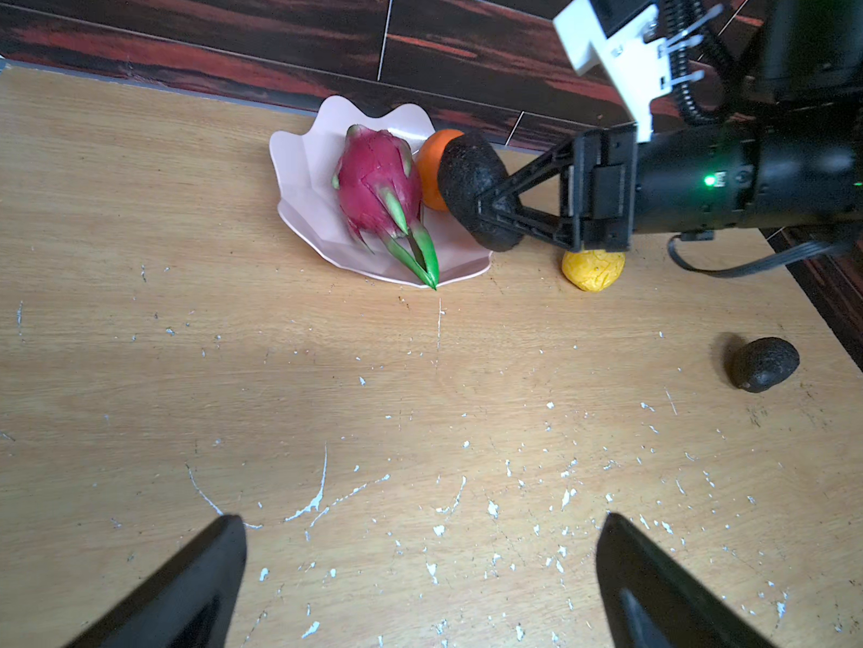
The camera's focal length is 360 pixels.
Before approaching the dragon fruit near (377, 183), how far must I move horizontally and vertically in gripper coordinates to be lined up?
Left 2.8 cm; up 4.7 cm.
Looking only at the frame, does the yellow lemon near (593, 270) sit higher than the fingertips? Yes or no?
Yes.
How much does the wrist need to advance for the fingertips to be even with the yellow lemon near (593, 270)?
33.9 cm.
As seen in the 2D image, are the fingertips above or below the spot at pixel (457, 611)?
Above.
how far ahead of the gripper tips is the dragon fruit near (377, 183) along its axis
27.7 cm.
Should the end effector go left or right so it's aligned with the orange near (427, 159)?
Right.
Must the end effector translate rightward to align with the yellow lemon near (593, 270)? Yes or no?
Yes.
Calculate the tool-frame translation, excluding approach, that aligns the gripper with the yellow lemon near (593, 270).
Right 21.3 cm; down 4.9 cm.
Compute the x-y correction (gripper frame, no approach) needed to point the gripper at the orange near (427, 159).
Right 1.9 cm; up 6.2 cm.
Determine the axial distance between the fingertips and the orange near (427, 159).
32.6 cm.
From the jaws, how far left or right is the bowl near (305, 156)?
Left 10.4 cm.
